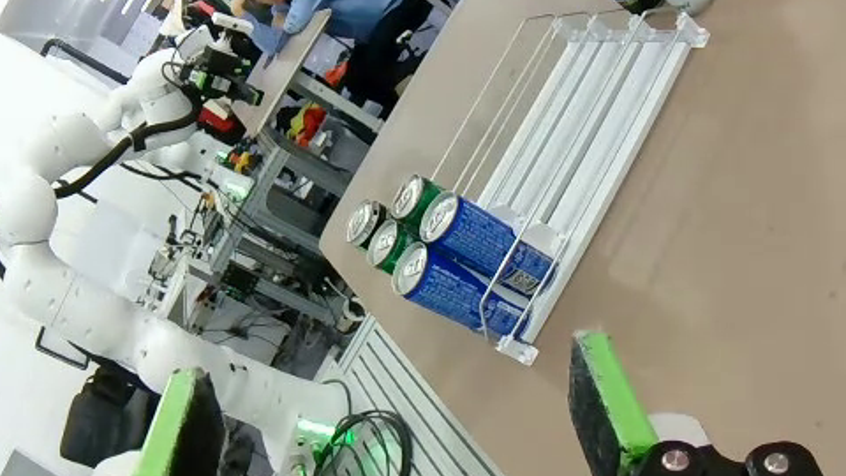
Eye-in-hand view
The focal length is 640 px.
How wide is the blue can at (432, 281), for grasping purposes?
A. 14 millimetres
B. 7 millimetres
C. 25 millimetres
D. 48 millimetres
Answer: D
